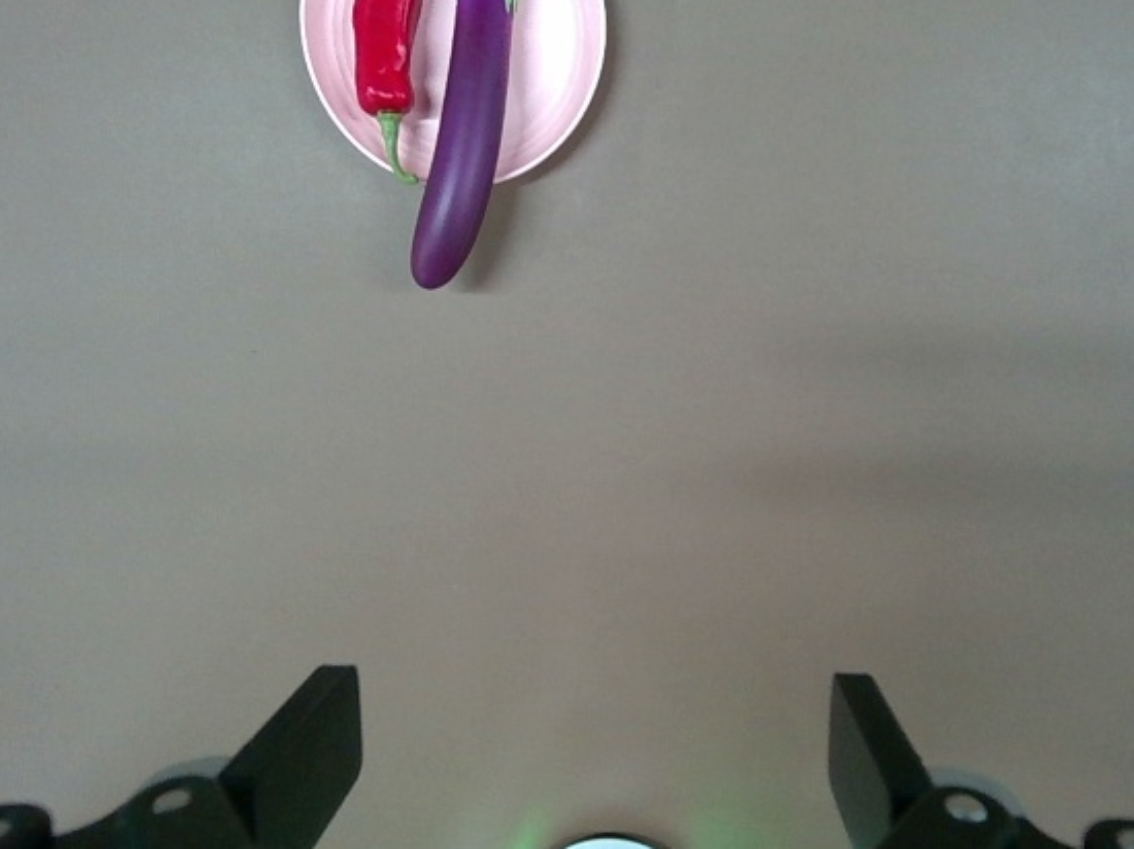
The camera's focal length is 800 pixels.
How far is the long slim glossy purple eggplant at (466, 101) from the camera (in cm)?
48.0
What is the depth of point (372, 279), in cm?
57.1
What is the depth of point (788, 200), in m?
0.549
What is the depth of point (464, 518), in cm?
61.0
